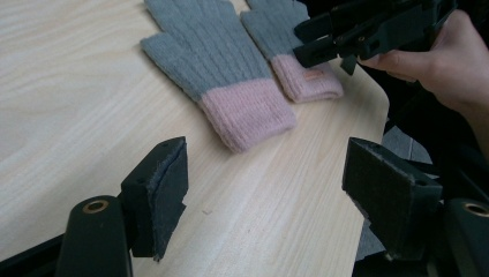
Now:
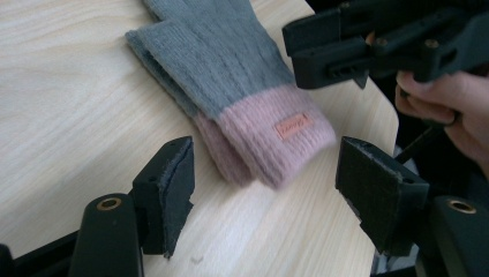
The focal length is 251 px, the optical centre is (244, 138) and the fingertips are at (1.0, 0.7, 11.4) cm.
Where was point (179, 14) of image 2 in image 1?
[176, 25]
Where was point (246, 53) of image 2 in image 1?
[228, 54]
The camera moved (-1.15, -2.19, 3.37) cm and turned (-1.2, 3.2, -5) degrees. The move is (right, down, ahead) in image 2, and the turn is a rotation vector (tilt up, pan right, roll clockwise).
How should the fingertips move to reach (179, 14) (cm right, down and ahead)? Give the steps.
In image 1: (176, 25)
Lens distortion: small
Corrected for the turn = (176, 25) rotated by (1.2, -3.2, 5) degrees = (171, 10)
Disparity in x = 171 − 179 = -8 px, too small to triangulate
Depth by eye ≈ 17.4 cm
Right of the camera = (x − centre x) × depth / focal length = (179 − 244) × 17.4 / 251 = -4.5 cm
Down from the camera = (y − centre y) × depth / focal length = (14 − 138) × 17.4 / 251 = -8.6 cm
From the fingertips = (right, down, depth) − fingertips = (-4.5, -8.6, 17.4) − (1.0, 0.7, 11.4) = (-5.5, -9.3, 6.0) cm
Would the fingertips close on that exact spot? no
